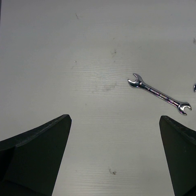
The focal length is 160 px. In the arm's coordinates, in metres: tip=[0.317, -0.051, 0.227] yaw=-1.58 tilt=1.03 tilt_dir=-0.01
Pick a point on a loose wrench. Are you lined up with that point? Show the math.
Loose wrench: pixel (159, 94)
Spot straight below the gripper: (118, 121)
Gap right in the image: about 0.093 m
Gap up in the image: about 0.061 m
Image right, in the arm's axes = (cos(yaw), sin(yaw)) = (cos(-1.58), sin(-1.58)) = (-0.009, -1.000)
Image up, in the arm's axes = (-sin(yaw), cos(yaw)) = (1.000, -0.009)
Move = gap right * image right + gap up * image up = 0.093 * (-0.009, -1.000) + 0.061 * (1.000, -0.009) = (0.060, -0.094) m
New position = tip + move = (0.317, -0.051) + (0.060, -0.094) = (0.377, -0.145) m
Distance to move = sqrt(0.060^2 + (-0.094)^2) = 0.112 m
Lined up (within 0.02 m)? 0.112 >= 0.02, so no
